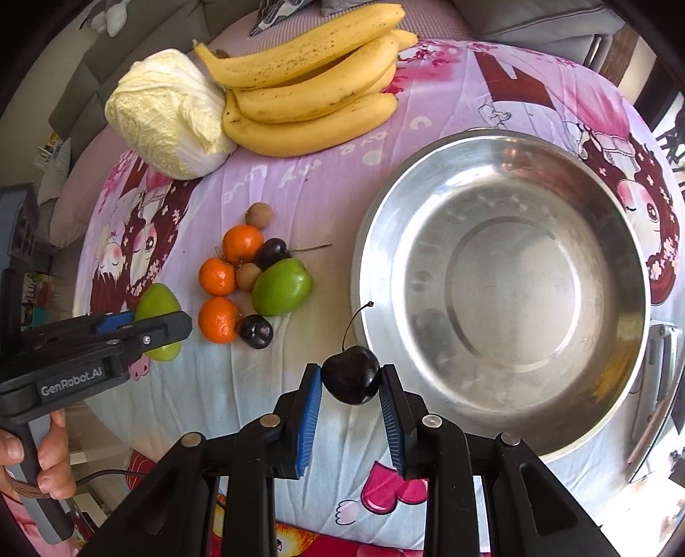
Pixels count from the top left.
- depth order the napa cabbage @ (167, 115) vs the dark cherry @ (351, 375) - farther: the napa cabbage
- breadth of the dark cherry @ (351, 375): 2.7 centimetres
- distance camera to the steel bowl @ (505, 282): 16.3 centimetres
